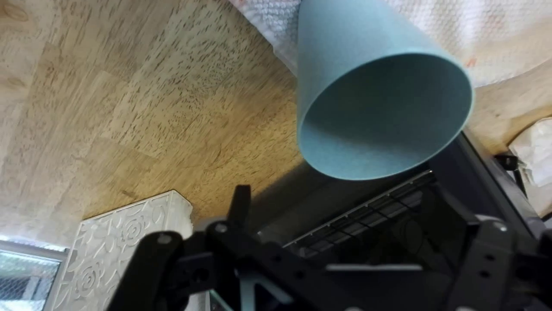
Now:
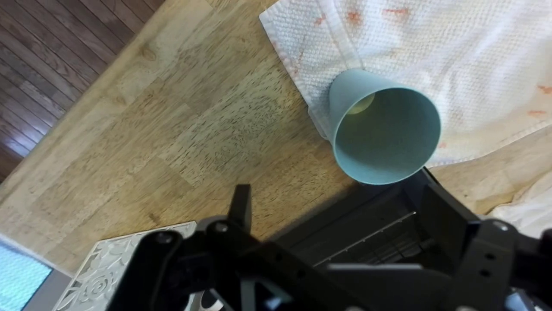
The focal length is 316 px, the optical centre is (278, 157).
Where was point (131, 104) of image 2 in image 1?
[32, 84]
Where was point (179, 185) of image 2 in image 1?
[141, 161]
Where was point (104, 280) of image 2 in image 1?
[92, 272]
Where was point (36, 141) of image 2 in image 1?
hidden
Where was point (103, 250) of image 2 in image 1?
[87, 233]
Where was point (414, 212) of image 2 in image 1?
[429, 171]
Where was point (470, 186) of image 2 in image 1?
[504, 104]
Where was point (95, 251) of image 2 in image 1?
[80, 234]
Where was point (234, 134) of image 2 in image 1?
[184, 95]
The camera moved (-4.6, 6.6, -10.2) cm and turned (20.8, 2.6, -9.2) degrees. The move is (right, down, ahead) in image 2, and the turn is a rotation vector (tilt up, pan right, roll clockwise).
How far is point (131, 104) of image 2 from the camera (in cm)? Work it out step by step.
In image 1: (32, 84)
Lens distortion: small
With the camera's turn undone = (32, 84) rotated by (-20.8, -2.6, 9.2) degrees = (24, 160)
Parallax in x = 24 - 131 = -107 px
Pixels from centre = 24 - 278 = -254 px
Depth = (focal length * move right - pixels from centre * move ahead) / parallax = (316 * (-4.6) - (-254) * (-10.2)) / (-107) = (-1453.6 - 2590.8) / (-107) = -4044.4 / (-107) = 37.8 cm
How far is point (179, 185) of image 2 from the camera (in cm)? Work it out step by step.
In image 1: (141, 161)
Lens distortion: small
With the camera's turn undone = (141, 161) rotated by (-20.8, -2.6, 9.2) degrees = (106, 256)
Parallax in x = 106 - 179 = -73 px
Pixels from centre = 106 - 278 = -172 px
Depth = (focal length * move right - pixels from centre * move ahead) / parallax = (316 * (-4.6) - (-172) * (-10.2)) / (-73) = (-1453.6 - 1754.4) / (-73) = -3208 / (-73) = 43.9 cm
